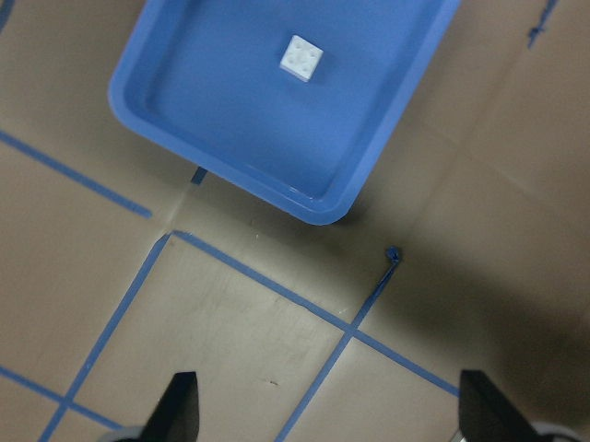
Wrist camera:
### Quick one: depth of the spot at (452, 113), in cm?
approximately 48 cm

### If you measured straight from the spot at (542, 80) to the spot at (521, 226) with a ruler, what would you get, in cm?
approximately 17 cm

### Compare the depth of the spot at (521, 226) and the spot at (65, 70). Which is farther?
the spot at (521, 226)

